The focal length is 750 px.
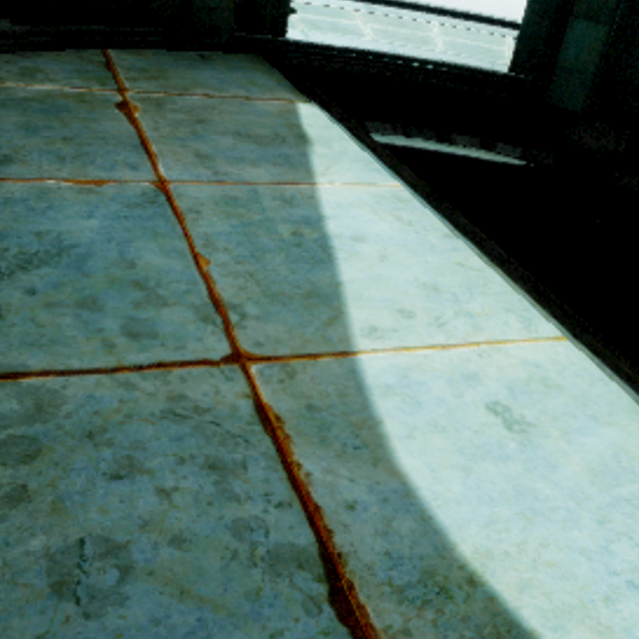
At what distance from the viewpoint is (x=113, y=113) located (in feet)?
15.4

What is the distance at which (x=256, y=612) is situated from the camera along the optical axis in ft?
5.68

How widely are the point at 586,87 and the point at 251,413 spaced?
18.0 feet

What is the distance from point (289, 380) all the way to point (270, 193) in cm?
167

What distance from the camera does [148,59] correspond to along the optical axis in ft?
19.6

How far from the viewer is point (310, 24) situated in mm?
8059

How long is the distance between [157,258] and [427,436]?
1.41 m

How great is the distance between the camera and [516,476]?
7.51ft

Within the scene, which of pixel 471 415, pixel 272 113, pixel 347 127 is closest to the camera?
pixel 471 415

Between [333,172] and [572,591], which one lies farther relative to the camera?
[333,172]

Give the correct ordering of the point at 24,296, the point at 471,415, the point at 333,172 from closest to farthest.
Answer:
the point at 471,415 → the point at 24,296 → the point at 333,172

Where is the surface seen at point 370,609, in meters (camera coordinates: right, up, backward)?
(0.12, -0.70, -1.79)

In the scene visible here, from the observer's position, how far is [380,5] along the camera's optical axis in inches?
398

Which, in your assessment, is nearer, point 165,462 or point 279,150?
point 165,462

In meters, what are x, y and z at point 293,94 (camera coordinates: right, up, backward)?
(-0.20, 1.71, -5.73)

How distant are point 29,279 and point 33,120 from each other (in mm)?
1899

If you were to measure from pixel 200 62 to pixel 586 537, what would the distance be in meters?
5.18

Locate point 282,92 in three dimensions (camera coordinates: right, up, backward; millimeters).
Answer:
(-285, 1730, -5734)

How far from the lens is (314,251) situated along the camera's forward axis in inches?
135

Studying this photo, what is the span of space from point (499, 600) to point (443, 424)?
689 millimetres

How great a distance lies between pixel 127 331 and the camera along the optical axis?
264cm

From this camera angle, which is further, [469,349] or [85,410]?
[469,349]

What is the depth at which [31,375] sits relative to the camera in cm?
235
